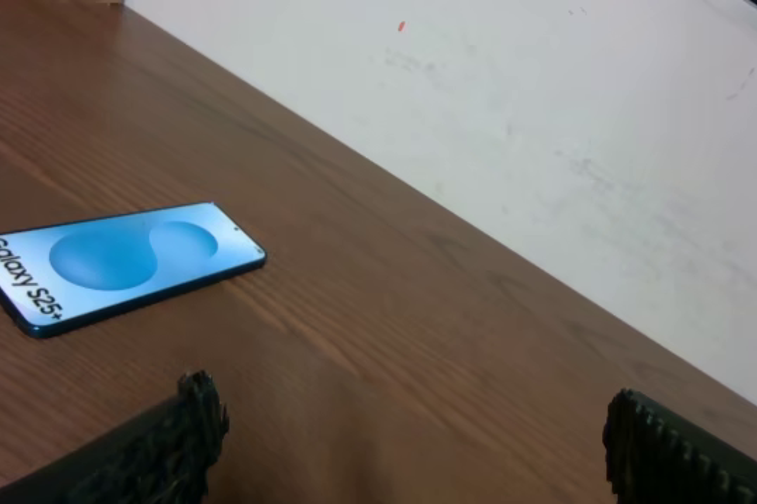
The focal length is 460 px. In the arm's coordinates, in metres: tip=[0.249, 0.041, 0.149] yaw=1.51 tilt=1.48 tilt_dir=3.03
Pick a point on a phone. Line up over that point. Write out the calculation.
Phone: at (68, 273)
Spot straight below the gripper: below the picture
Error right in the picture ≈ -0.140 m
Error up in the picture ≈ 0.152 m
Picture right, in the arm's axes = (cos(yaw), sin(yaw)) = (cos(1.51), sin(1.51)) = (0.061, 0.998)
Picture up, in the arm's axes = (-sin(yaw), cos(yaw)) = (-0.998, 0.061)
Move = error right × picture right + error up × picture up = -0.140 × (0.061, 0.998) + 0.152 × (-0.998, 0.061) = (-0.160, -0.130) m
Goal = tip + move = (0.249, 0.041) + (-0.160, -0.130) = (0.089, -0.089) m
Distance to move = √((-0.160)² + (-0.130)²) = 0.206 m
Lined up before the move (within 0.02 m)? 0.206 ≥ 0.02, so no
